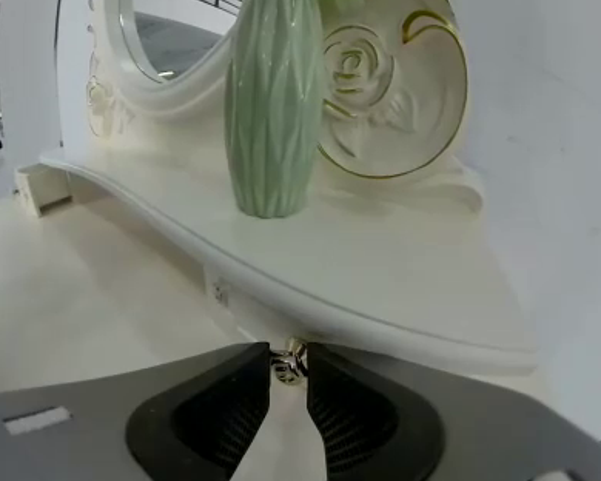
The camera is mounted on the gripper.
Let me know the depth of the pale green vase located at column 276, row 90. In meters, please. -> 0.094 meters
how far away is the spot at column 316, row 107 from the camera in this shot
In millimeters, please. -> 107 millimeters
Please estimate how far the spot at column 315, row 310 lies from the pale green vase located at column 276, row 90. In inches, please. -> 3.8 inches
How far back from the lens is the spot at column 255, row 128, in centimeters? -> 10.3 centimeters
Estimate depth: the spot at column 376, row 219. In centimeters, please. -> 15.1 centimeters
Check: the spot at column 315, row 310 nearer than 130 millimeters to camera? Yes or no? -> yes
